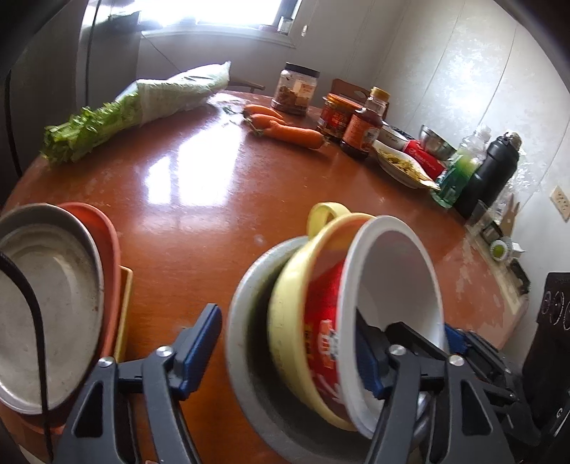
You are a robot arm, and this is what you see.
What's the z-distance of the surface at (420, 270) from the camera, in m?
0.126 metres
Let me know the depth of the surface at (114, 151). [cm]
21.2 centimetres
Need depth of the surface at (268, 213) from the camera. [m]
0.209 metres
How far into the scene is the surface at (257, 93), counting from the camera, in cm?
106.1 centimetres
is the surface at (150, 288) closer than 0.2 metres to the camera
Yes
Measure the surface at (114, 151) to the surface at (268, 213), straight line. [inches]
9.4 inches
